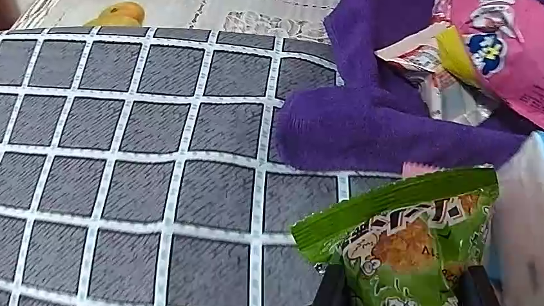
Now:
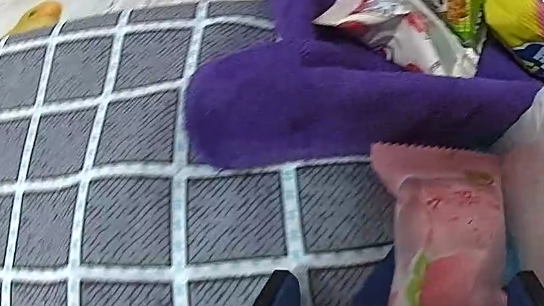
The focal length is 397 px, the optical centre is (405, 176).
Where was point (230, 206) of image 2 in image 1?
[298, 196]
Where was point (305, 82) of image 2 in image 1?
[371, 117]
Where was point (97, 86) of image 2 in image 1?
[189, 87]
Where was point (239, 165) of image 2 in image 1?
[308, 168]
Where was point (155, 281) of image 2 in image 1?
[236, 242]
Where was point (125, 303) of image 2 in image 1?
[210, 254]
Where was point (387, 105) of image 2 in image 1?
[422, 140]
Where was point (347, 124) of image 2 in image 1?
[393, 149]
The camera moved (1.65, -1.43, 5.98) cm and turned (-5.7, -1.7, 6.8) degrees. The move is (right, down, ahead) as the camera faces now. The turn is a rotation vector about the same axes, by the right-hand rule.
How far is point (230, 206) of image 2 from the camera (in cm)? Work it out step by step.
Match in image 1: (298, 196)
Lens distortion: too large to triangulate
Estimated depth ≈ 13.2 cm
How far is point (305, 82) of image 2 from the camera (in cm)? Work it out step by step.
Match in image 1: (371, 117)
Lens distortion: small
With the camera's turn undone = (371, 117) rotated by (5.7, 1.7, -6.8) degrees = (373, 80)
Parallax in x = 373 − 305 = 68 px
Pixels from centre = 373 − 405 = -32 px
Depth = (focal length × move right − pixels from centre × move ahead) ÷ parallax = (397 × 1.65 − (-32) × 5.98) ÷ 68 = (655.05 − (-191.36)) ÷ 68 = 846.41 ÷ 68 = 12.4 cm
